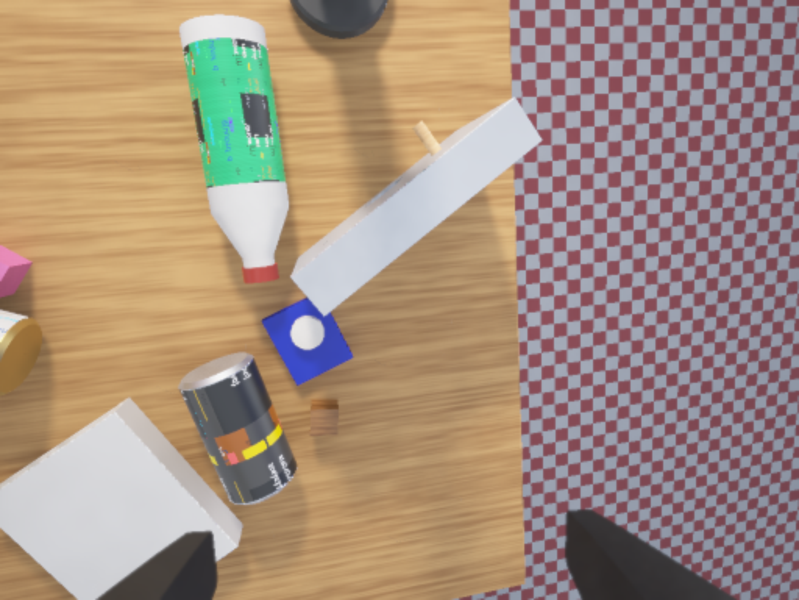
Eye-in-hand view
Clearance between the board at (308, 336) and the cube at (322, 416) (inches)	0.9
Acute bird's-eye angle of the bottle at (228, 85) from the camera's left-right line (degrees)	84
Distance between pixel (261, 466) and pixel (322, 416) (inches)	2.7
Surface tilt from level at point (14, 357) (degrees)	90
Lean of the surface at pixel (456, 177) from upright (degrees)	90
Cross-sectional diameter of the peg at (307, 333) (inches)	1.2
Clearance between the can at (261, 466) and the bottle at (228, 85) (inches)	2.6
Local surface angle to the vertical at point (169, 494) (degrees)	90
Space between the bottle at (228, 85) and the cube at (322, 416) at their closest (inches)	5.1
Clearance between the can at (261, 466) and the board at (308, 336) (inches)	0.9
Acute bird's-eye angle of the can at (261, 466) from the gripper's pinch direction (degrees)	74
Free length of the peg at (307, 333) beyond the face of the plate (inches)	0.4
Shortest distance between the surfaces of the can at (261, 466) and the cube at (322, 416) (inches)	0.8
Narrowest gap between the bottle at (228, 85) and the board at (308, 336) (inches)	1.3
